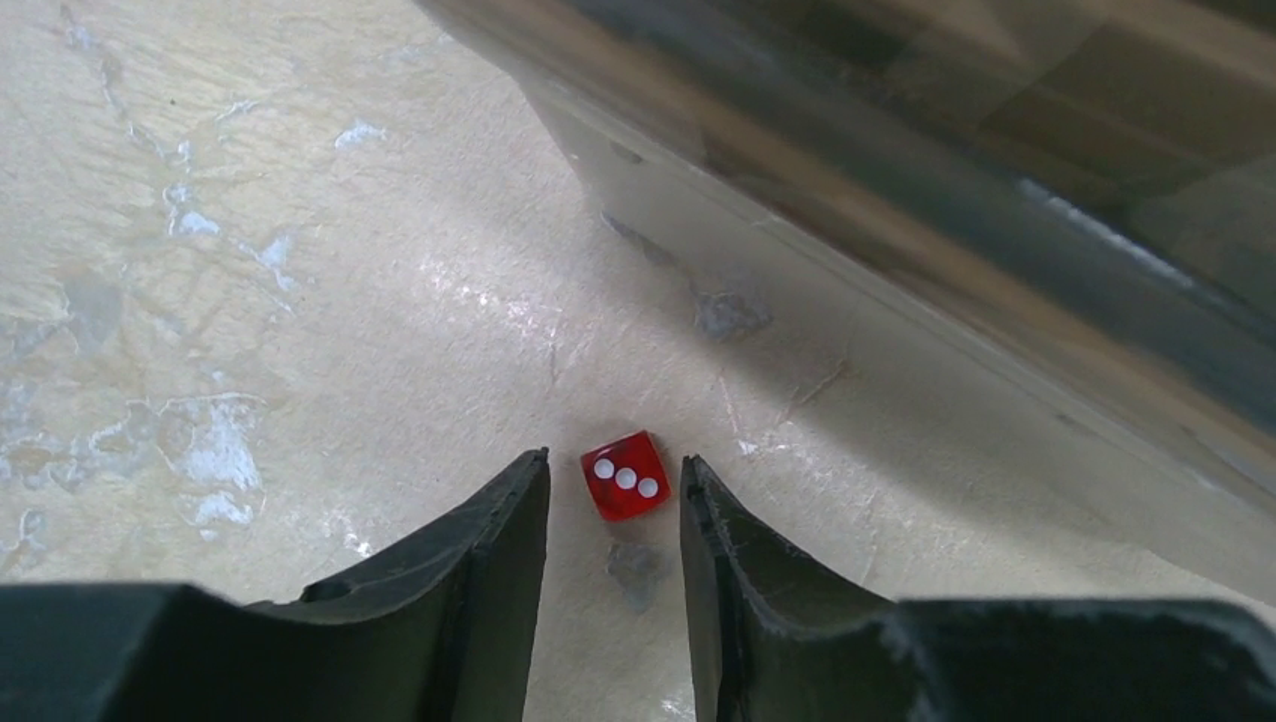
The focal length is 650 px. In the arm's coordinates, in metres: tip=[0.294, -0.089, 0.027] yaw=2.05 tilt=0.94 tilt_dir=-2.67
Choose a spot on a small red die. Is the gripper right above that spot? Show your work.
Small red die: pixel (626, 480)
Spot straight below the gripper: (614, 470)
Gap right in the image ≈ 0.003 m
Gap up in the image ≈ -0.003 m
Image right, in the arm's axes = (cos(yaw), sin(yaw)) = (cos(2.05), sin(2.05)) = (-0.461, 0.887)
Image up, in the arm's axes = (-sin(yaw), cos(yaw)) = (-0.887, -0.461)
Move = gap right · image right + gap up · image up = 0.003 · (-0.461, 0.887) + (-0.003) · (-0.887, -0.461) = (0.001, 0.004) m
Goal = tip + move = (0.294, -0.089) + (0.001, 0.004) = (0.295, -0.085) m
Distance to move = √(0.001² + 0.004²) = 0.004 m
Lined up (within 0.02 m)? 0.004 < 0.02, so yes
